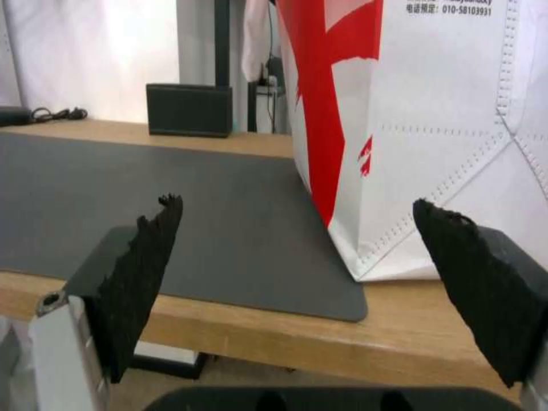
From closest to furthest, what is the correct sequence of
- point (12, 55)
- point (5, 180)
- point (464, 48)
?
point (464, 48) < point (5, 180) < point (12, 55)

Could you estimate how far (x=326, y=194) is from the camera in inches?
9.44

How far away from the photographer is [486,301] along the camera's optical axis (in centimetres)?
8.8

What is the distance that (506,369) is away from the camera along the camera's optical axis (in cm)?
8.1

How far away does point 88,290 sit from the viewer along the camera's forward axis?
0.07 m

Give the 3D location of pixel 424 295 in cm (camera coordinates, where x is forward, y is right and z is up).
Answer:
(21.6, 11.7, -5.4)

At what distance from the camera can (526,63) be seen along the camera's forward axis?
0.19 metres

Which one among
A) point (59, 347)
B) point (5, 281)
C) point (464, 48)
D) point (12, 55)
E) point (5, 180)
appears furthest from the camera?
point (12, 55)

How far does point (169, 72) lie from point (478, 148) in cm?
82.8

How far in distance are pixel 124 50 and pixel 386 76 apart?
2.861 feet

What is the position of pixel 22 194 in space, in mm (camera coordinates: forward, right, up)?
(363, -338, 10)

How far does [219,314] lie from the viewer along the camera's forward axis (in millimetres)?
195

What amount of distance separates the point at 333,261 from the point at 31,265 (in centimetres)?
26.7

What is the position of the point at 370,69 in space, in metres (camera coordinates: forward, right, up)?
(0.195, 0.067, 0.072)

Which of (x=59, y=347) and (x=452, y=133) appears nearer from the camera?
(x=59, y=347)

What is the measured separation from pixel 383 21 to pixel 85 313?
0.21m

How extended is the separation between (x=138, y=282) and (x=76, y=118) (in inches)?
38.95

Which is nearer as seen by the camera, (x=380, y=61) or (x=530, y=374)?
(x=530, y=374)

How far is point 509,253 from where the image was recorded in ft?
0.28

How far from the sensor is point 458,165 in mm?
203

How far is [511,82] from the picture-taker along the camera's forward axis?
192 millimetres

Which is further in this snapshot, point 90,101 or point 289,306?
point 90,101

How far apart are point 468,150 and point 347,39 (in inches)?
4.25
